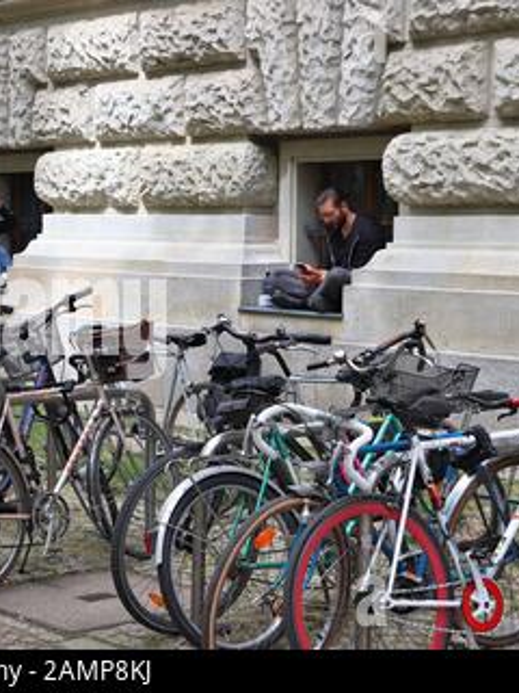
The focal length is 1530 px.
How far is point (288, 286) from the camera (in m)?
10.21
